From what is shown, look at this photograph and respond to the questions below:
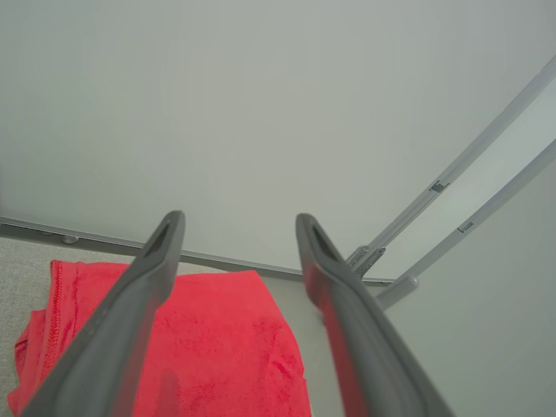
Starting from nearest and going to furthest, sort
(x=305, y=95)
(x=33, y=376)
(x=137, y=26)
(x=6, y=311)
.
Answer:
(x=33, y=376), (x=6, y=311), (x=137, y=26), (x=305, y=95)

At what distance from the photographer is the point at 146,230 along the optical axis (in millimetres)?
646

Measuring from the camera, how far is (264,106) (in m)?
0.546

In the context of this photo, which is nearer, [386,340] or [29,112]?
[386,340]

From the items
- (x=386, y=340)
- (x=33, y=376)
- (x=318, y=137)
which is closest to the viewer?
(x=386, y=340)

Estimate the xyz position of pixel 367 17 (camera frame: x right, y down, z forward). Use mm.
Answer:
(153, -330, 498)

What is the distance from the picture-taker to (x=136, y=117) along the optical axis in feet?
1.561

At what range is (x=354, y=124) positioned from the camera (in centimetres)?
64.1

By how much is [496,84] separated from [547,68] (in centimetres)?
10.4

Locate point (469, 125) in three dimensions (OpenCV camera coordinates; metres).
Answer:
(0.466, -0.203, 0.742)

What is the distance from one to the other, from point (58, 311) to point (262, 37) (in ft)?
1.554

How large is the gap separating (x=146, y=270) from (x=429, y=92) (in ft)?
2.376

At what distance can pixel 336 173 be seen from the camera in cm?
71.7

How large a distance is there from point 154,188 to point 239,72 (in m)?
0.295

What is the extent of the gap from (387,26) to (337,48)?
0.097m

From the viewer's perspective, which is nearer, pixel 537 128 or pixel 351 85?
pixel 351 85

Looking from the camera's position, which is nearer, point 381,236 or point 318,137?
point 318,137

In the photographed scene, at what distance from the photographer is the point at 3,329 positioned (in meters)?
0.183

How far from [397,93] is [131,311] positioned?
0.681m

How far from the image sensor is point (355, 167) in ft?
2.370

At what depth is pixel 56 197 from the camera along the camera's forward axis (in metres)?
0.524

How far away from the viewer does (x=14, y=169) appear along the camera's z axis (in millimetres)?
463

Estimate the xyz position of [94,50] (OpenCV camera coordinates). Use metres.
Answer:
(-0.278, -0.241, 0.391)
